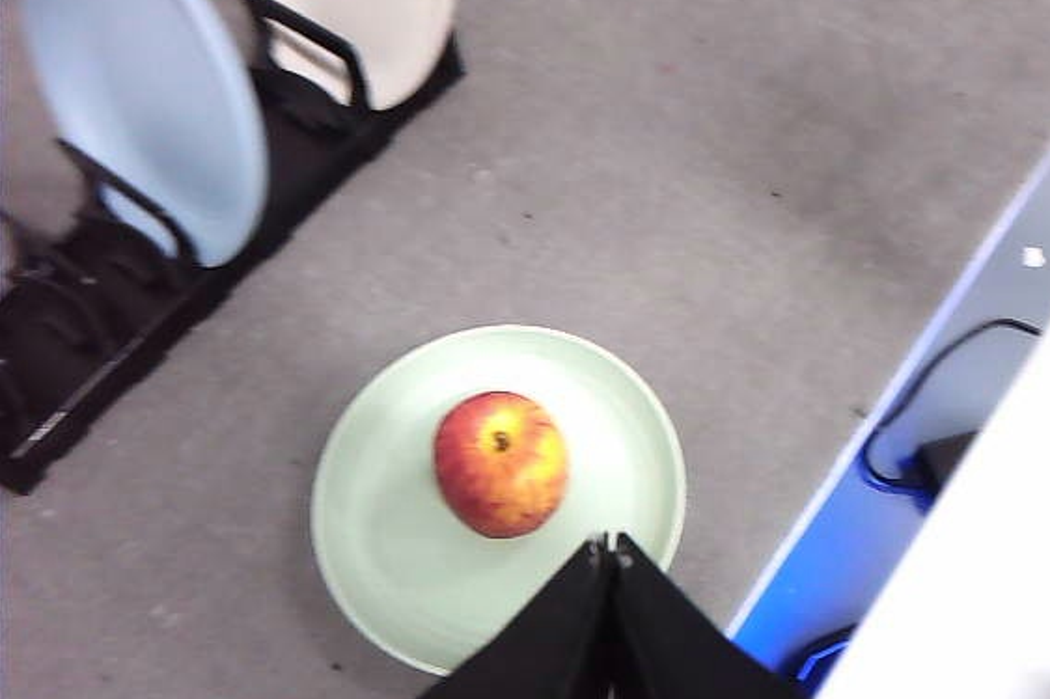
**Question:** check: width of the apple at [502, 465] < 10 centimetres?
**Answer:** Yes.

